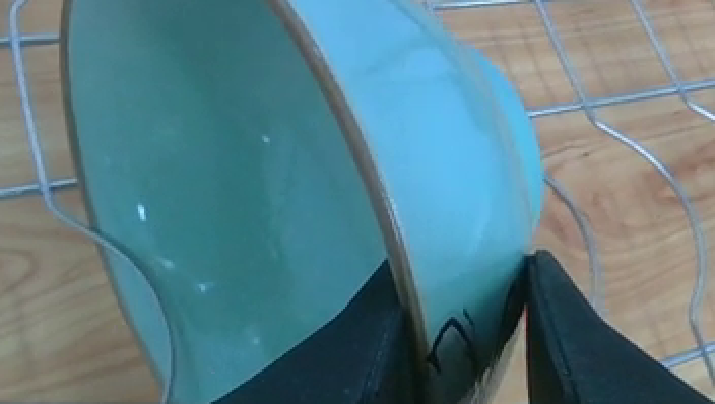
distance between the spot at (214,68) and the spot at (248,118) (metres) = 0.012
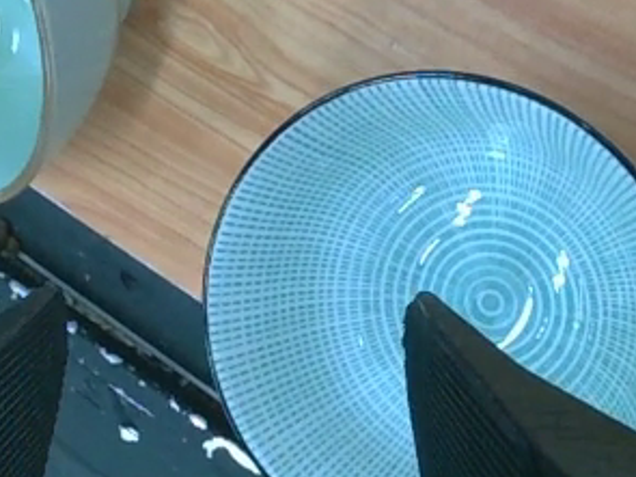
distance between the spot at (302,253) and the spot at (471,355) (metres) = 0.123
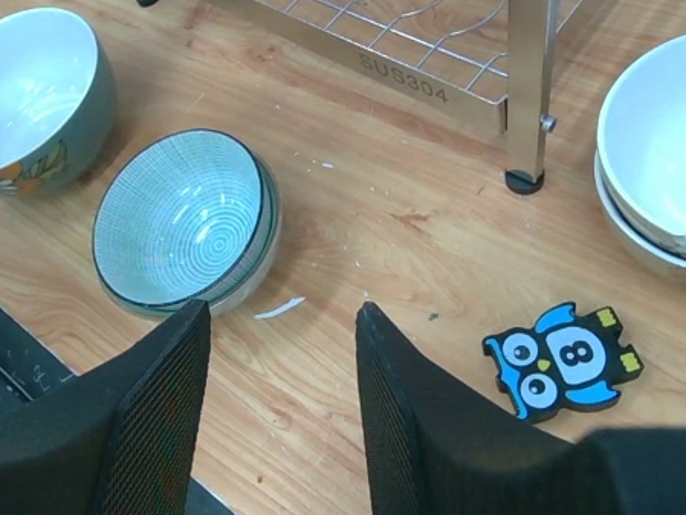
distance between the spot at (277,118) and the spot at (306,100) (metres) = 0.025
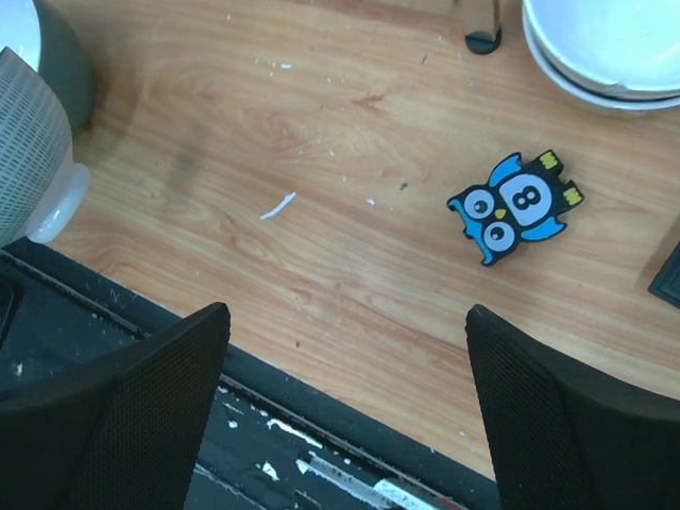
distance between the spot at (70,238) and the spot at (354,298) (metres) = 0.270
